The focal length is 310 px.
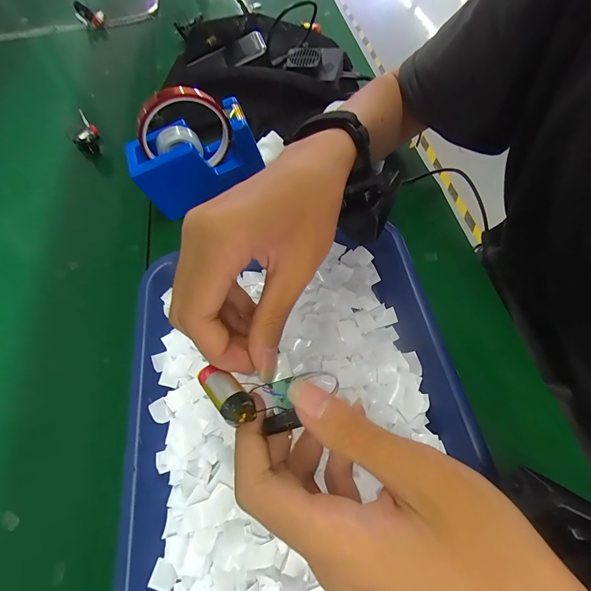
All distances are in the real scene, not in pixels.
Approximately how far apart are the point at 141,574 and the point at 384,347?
0.756 feet

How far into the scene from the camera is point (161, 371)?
26.9cm

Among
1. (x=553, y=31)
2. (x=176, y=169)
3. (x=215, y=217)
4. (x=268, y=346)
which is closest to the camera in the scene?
(x=215, y=217)

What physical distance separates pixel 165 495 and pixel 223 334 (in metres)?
0.163

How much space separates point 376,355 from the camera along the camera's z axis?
26.6cm

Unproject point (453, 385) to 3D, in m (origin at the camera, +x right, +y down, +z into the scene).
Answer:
(0.120, 0.068, 0.234)

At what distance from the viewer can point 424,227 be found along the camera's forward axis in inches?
13.35

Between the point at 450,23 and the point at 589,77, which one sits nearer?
the point at 589,77

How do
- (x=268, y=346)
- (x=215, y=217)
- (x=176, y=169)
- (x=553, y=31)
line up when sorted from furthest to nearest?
1. (x=176, y=169)
2. (x=553, y=31)
3. (x=268, y=346)
4. (x=215, y=217)

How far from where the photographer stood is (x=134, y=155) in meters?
0.317

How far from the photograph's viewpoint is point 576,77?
0.187m

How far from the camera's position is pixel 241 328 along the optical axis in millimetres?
185

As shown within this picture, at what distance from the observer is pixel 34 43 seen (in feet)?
2.108

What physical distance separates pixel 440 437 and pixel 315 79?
43.1 cm

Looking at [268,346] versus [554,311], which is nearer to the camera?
[268,346]

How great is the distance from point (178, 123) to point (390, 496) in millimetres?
355

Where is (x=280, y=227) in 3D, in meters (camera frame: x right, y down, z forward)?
(-0.007, -0.033, 0.151)

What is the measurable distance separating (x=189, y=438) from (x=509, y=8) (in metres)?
0.376

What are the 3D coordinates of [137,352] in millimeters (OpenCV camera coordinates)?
(-135, 49, 271)

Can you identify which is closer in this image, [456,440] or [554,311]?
[456,440]

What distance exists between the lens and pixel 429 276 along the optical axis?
31.1 cm

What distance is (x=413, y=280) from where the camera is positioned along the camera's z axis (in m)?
0.269

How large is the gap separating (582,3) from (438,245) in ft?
0.619
